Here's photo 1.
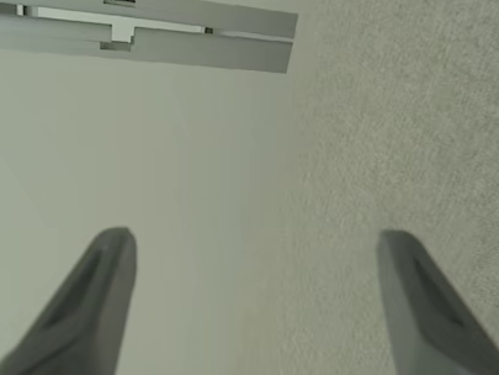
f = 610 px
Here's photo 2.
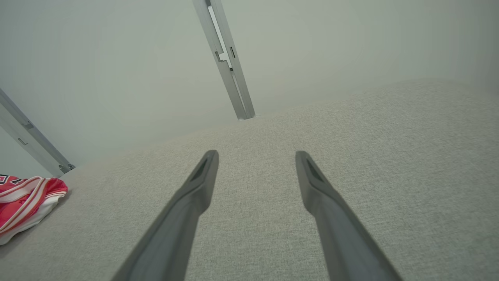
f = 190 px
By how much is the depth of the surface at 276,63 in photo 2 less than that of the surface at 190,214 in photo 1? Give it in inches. 7.9 in
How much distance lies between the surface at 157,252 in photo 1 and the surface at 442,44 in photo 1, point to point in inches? 28.0 in
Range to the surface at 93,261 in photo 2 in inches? 9.5 in
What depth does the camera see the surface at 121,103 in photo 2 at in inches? 30.8 in
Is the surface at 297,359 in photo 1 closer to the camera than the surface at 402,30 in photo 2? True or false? true
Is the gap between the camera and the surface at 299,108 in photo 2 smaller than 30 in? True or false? true
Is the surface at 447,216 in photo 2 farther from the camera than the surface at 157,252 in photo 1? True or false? false
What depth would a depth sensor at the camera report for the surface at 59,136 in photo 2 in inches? 35.4 in
